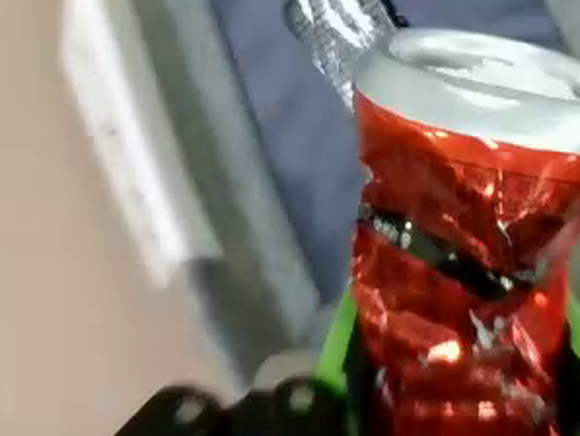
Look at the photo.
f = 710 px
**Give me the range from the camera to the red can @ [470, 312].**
That's 117 millimeters.

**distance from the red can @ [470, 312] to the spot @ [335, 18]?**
That's roughly 225 millimeters.

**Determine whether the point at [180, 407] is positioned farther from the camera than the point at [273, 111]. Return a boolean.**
false

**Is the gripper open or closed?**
Partly open, around an object.

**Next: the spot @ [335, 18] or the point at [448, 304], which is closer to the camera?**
The point at [448, 304].

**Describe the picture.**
A gripper with black and green parts is at a crumpled red can with a silver top, above a blurry grey-edged container with a bluish interior and a shiny silver item, next to a beige surface.

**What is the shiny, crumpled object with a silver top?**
It is a crushed red drink can.

